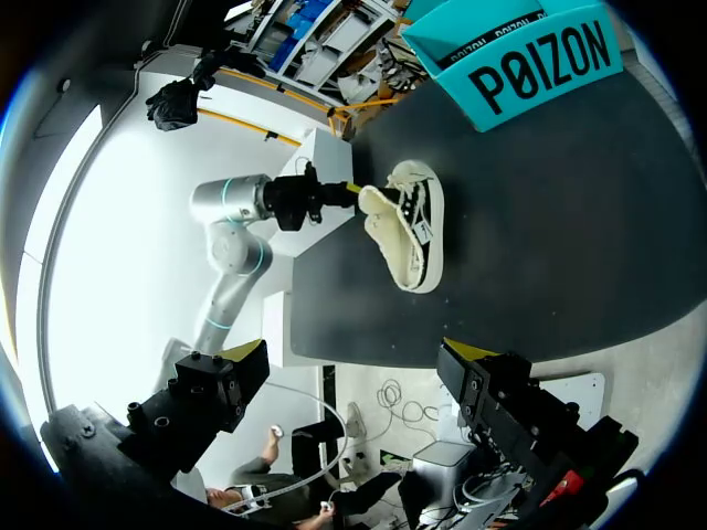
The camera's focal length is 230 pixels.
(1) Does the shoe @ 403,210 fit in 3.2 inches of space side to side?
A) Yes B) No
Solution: B
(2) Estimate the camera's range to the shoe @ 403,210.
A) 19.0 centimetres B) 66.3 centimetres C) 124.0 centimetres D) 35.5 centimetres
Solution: D
